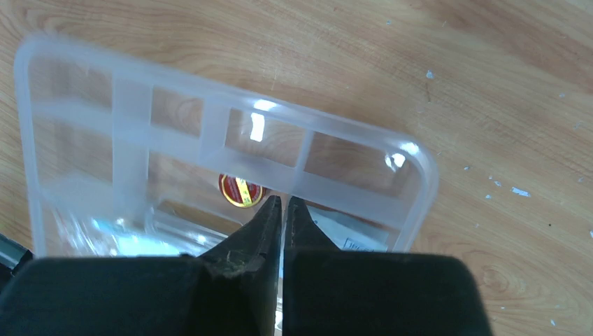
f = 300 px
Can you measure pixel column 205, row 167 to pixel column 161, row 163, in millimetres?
31mm
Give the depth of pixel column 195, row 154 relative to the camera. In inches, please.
6.5in
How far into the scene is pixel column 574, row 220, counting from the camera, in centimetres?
13.8cm
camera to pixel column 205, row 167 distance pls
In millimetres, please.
163mm
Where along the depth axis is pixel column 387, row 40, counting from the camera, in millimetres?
130mm
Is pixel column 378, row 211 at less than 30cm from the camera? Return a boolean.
true
